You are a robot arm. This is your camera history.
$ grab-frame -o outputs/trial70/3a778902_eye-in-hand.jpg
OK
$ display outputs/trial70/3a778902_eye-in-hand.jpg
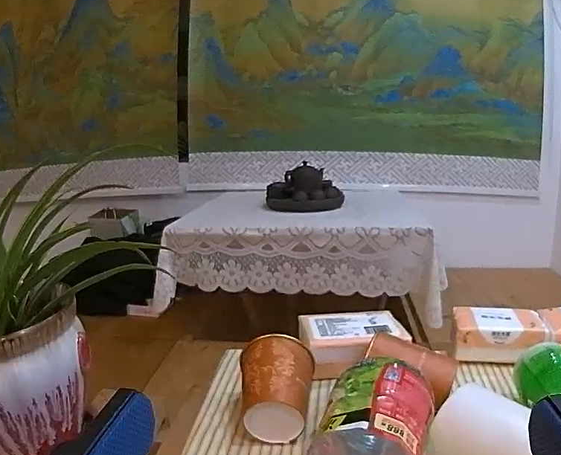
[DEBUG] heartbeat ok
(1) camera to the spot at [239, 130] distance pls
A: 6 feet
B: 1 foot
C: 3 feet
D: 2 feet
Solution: A
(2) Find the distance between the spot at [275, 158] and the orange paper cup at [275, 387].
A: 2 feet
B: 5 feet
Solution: B
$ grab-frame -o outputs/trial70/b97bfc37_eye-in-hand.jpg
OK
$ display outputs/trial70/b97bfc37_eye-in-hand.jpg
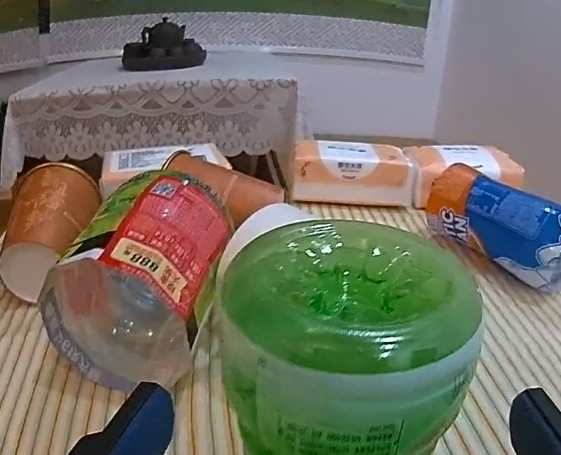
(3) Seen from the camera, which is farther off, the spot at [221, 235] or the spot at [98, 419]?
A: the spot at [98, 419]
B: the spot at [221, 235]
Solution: B
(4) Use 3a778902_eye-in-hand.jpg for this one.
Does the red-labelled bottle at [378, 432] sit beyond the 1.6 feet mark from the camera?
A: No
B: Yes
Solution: A
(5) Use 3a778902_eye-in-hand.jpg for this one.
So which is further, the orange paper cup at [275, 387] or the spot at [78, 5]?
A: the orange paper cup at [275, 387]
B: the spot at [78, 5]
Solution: B
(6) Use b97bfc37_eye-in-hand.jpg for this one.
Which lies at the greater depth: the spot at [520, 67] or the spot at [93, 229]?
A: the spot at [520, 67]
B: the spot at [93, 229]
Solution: A
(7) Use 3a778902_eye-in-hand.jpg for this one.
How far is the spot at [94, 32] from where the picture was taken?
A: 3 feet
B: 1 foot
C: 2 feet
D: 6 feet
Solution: D
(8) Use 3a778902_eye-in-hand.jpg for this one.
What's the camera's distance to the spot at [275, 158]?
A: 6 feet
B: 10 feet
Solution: A
